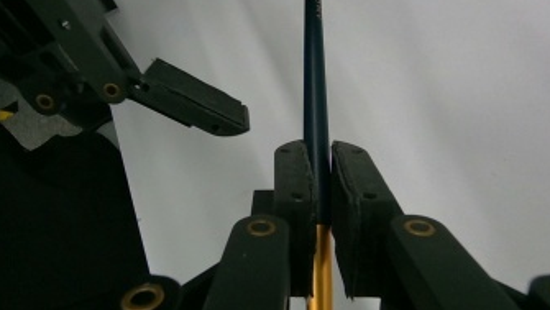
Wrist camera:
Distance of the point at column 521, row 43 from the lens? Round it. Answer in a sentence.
The point at column 521, row 43 is at a depth of 19 centimetres.
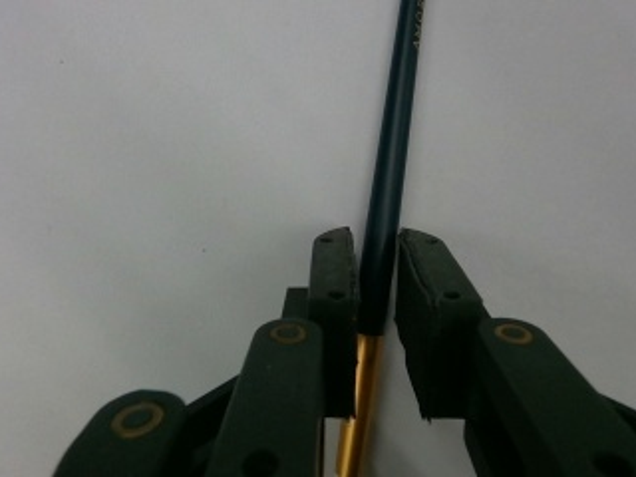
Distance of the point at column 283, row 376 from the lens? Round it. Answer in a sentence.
The point at column 283, row 376 is at a depth of 6 centimetres.
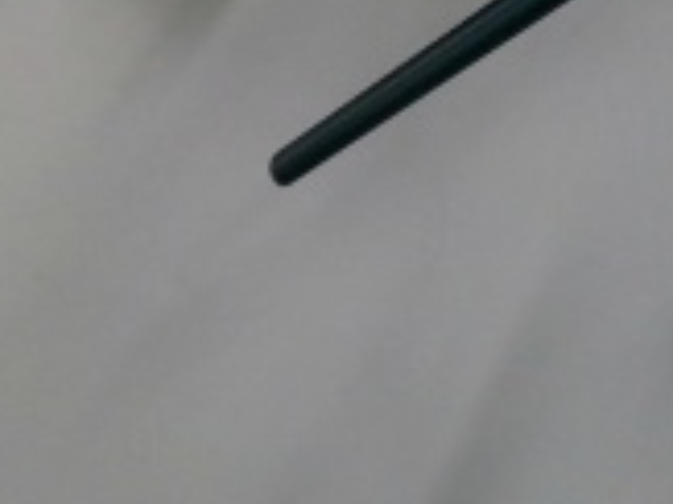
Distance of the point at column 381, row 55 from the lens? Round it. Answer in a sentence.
The point at column 381, row 55 is at a depth of 27 centimetres.
